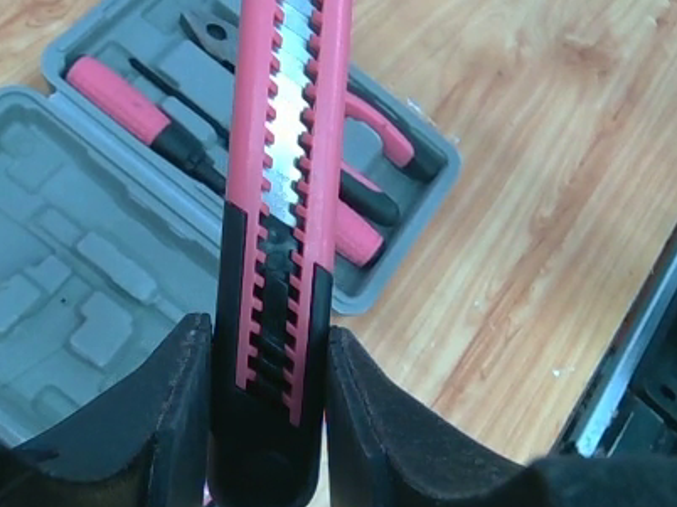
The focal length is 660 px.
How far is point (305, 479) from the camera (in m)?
0.135
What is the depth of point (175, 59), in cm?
34.0
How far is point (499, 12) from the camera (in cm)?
43.9
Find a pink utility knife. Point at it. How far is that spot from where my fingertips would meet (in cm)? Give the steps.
Where the fingertips would meet: at (269, 337), depth: about 14.9 cm
Pink utility knife: at (275, 282), depth: about 13.4 cm
Forward = object depth - fingertip depth = 13.4 - 14.9 = -1.5 cm
Right of the fingertips: about 0.1 cm
Down from the fingertips: about -1.3 cm
Straight-line distance = sqrt(forward^2 + right^2 + down^2) = sqrt((-1.5)^2 + 0.1^2 + (-1.3)^2) = 2.0 cm
